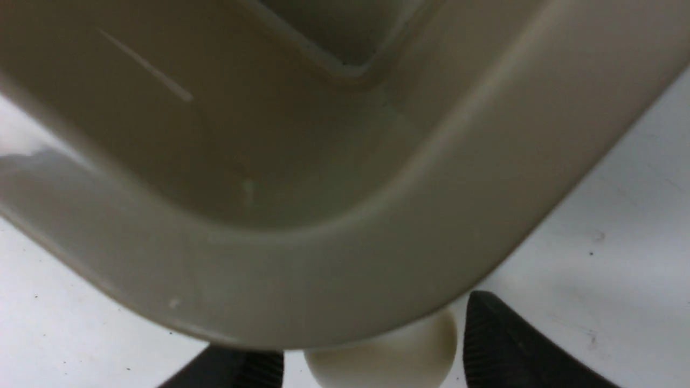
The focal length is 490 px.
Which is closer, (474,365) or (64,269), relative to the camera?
(474,365)

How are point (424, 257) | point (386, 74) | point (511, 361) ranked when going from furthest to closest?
point (386, 74) > point (511, 361) > point (424, 257)

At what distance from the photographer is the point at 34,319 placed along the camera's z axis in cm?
16.4

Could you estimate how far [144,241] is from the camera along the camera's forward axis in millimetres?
54

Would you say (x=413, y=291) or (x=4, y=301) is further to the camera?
(x=4, y=301)

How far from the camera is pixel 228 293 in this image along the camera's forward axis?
2.12 inches

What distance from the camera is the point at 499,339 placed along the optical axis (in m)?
0.09

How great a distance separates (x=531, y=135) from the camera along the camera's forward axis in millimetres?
48

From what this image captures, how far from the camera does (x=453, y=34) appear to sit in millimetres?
130

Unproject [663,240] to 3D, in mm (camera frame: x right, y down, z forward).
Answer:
(87, 11, 138)

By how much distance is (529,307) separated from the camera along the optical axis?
14.5 cm

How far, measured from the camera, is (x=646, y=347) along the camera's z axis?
0.14 metres

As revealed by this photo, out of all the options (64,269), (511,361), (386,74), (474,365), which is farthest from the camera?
(64,269)

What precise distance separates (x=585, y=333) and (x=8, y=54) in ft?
0.49

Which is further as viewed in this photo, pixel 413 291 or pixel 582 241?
pixel 582 241

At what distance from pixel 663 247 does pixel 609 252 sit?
0.58 inches

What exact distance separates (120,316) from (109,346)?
0.038 ft

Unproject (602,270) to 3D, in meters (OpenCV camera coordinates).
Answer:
(0.071, 0.019, 0.141)

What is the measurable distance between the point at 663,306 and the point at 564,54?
12.5cm

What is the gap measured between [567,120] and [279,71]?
103 millimetres

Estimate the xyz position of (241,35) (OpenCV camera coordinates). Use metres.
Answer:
(-0.031, -0.046, 0.135)

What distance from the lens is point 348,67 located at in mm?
138
